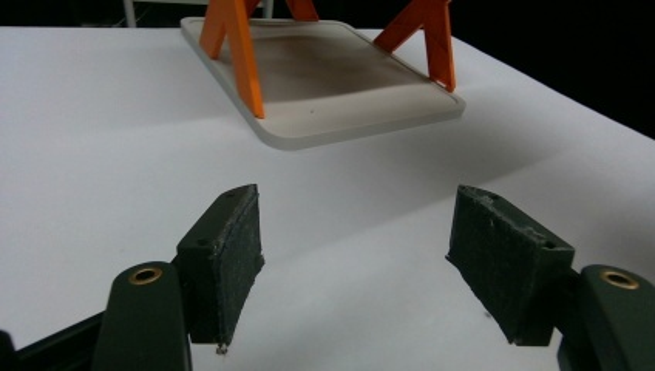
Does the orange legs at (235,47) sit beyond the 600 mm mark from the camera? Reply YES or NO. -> NO
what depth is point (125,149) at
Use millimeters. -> Roughly 223 mm from the viewpoint.
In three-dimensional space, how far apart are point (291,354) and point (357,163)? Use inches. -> Somewhere around 6.0 in.
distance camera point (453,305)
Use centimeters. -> It's 18.0 cm away.
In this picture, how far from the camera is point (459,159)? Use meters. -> I'd say 0.295 m.
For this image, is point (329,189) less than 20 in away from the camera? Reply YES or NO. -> YES
